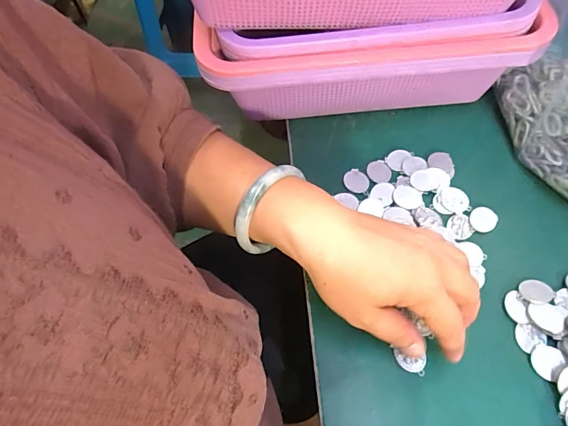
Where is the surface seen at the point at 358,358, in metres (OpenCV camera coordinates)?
(0.055, 0.106, 0.284)

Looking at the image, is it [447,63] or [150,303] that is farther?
[447,63]

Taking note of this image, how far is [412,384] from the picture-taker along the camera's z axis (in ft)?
0.892

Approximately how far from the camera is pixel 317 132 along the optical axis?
1.290 ft

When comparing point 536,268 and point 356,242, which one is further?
point 536,268

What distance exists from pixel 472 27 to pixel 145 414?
1.102 ft

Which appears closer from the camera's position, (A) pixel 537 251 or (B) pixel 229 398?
(B) pixel 229 398

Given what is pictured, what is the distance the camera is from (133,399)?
145mm

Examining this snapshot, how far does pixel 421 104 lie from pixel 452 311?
0.760 ft

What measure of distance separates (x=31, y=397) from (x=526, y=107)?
0.419 m

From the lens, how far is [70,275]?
0.147 m

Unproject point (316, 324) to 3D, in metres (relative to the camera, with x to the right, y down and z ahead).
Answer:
(0.025, 0.084, 0.294)

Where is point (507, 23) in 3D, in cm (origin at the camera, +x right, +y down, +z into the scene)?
(17.6, -14.8, 29.9)

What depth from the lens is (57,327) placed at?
0.447 feet

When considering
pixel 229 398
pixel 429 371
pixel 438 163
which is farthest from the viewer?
pixel 438 163

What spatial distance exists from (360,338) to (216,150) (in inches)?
6.87

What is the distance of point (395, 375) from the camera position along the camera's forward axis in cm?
27.6

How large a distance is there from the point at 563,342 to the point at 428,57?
235 mm

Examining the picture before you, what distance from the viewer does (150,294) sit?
6.57 inches

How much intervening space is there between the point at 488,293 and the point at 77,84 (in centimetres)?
31.8

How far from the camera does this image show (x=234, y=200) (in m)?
0.272

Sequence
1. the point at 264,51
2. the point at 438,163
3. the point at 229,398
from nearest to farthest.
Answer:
the point at 229,398 → the point at 264,51 → the point at 438,163

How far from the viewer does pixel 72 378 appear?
0.133m
